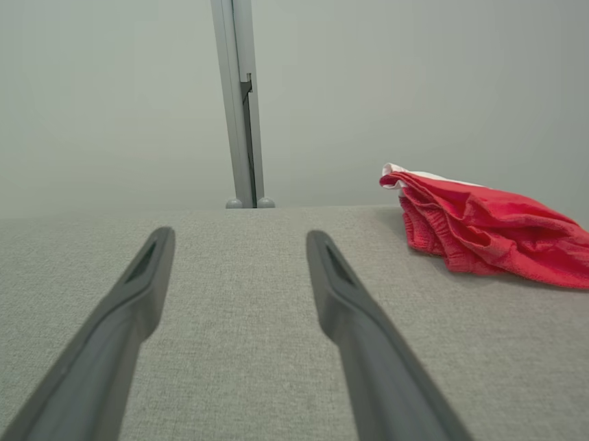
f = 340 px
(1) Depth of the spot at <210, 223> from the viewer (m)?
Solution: 0.396m.
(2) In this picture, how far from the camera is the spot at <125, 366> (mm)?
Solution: Approximately 64mm.
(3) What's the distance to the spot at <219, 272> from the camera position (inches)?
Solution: The depth is 11.7in.
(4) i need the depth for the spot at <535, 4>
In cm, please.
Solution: 55.3cm or so.
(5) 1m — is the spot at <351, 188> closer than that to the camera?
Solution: yes
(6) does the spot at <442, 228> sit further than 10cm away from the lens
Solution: yes
